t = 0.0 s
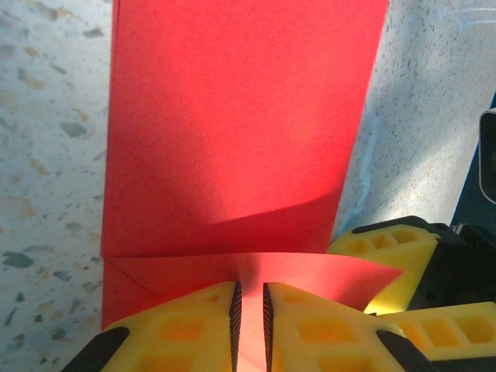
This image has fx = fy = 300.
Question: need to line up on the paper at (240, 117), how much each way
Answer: 0.3 cm to the left, then 5.2 cm up

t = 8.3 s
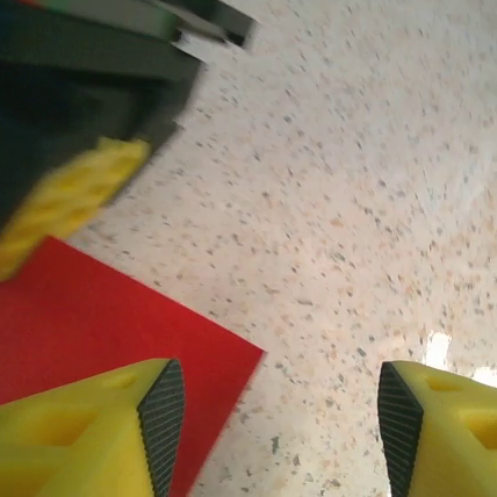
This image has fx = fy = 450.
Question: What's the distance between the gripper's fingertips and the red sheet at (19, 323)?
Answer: 8.9 cm

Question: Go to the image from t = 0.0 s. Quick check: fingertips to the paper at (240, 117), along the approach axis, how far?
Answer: 1.3 cm

